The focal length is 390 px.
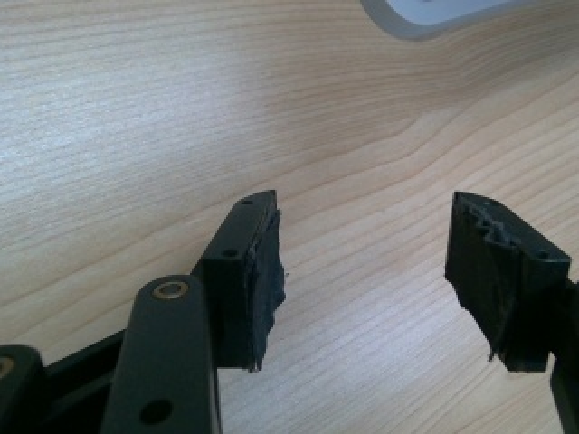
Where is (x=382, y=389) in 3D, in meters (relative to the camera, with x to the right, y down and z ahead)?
(0.038, 0.070, 0.155)

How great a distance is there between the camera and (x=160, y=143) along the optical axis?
127 millimetres

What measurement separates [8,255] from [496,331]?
4.94 inches

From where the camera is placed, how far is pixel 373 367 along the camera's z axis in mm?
153

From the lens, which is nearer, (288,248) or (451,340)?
(288,248)

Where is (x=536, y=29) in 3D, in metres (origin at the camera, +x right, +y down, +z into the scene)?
(0.126, -0.096, 0.188)

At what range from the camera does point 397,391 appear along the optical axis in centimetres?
15.7

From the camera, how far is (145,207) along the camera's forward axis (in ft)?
0.412

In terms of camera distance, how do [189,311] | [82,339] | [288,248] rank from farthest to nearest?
[288,248] > [82,339] > [189,311]

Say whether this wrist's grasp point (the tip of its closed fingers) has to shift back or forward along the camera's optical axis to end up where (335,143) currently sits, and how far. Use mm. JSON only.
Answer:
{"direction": "forward", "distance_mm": 38}

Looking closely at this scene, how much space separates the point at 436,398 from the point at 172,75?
164mm

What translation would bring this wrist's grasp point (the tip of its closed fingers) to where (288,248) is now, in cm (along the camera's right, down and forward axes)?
(-2.0, 0.9, 3.2)

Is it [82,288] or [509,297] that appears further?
[82,288]

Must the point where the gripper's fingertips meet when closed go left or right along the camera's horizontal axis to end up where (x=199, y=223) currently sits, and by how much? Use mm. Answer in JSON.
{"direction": "left", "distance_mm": 49}

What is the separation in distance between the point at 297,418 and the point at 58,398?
9.7cm

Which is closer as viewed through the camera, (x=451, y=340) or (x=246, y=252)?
(x=246, y=252)

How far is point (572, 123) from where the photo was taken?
0.197 m

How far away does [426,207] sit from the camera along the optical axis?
16.3cm

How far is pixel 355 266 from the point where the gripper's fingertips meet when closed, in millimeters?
45

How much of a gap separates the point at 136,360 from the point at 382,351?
11.9cm

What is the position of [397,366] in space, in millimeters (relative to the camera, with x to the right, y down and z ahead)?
(44, 61, 157)

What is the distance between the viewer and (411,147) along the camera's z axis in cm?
16.1

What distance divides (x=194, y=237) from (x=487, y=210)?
3.48 inches

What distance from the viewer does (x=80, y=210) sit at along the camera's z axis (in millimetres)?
120

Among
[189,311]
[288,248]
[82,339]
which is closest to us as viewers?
[189,311]

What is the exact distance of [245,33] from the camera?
137mm
